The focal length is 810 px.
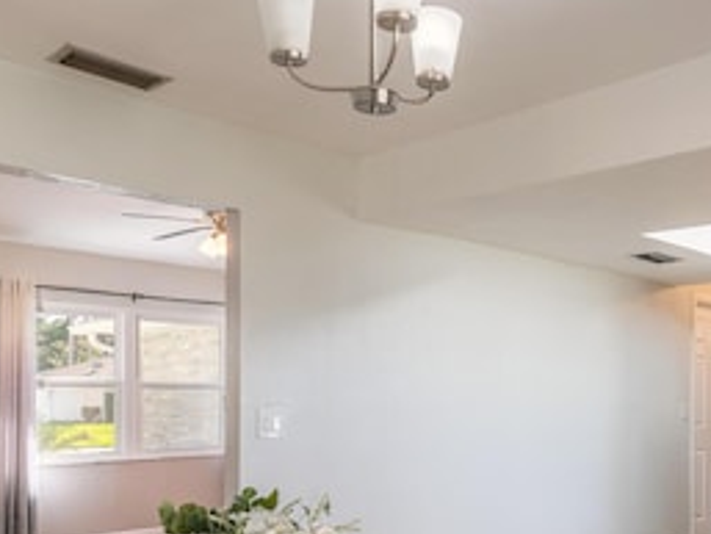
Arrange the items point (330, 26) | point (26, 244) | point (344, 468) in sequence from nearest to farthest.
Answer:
1. point (330, 26)
2. point (344, 468)
3. point (26, 244)

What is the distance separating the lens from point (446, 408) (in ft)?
13.1

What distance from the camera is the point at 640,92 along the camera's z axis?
104 inches

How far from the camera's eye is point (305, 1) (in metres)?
1.66

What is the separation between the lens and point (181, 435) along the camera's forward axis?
6.85 meters

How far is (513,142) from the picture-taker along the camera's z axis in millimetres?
3093

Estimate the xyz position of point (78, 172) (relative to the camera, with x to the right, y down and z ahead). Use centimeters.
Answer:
(-88, -29, 310)

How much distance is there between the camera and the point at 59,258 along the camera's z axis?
6455 millimetres

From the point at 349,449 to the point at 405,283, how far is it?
2.72 ft

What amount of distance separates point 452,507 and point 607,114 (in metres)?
2.12

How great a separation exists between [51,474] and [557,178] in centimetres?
468

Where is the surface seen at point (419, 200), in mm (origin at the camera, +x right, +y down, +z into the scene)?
(286, -264, 3482)

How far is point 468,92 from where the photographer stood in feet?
9.59

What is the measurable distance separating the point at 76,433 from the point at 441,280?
3.55m

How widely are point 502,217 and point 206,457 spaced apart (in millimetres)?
4162

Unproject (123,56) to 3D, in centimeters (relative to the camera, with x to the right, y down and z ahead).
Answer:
(-67, -62, 289)

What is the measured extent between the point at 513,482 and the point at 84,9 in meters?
2.90

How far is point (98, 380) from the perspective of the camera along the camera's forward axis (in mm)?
6546

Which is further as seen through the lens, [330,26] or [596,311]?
[596,311]

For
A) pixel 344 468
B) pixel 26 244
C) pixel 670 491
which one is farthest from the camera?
pixel 26 244

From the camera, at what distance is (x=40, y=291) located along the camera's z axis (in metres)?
6.32

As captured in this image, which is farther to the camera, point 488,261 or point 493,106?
point 488,261

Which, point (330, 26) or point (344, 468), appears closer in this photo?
point (330, 26)
